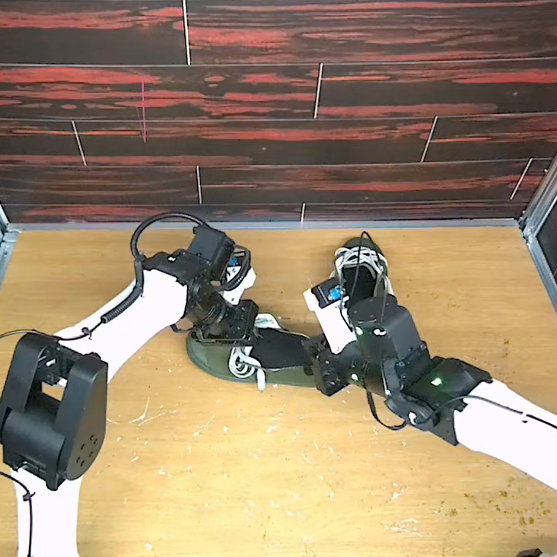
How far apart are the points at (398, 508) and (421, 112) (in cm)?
68.8
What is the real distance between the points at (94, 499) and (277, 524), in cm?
28.3
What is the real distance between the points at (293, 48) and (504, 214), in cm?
64.3
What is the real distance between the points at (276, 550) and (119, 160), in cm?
75.7
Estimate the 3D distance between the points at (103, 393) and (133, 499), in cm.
39.5
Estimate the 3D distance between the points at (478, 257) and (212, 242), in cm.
67.1
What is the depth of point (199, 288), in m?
0.708
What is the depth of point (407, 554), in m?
0.814
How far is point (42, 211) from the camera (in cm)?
123.7
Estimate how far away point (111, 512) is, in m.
0.851
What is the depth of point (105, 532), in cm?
83.8
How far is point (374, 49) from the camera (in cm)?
91.7
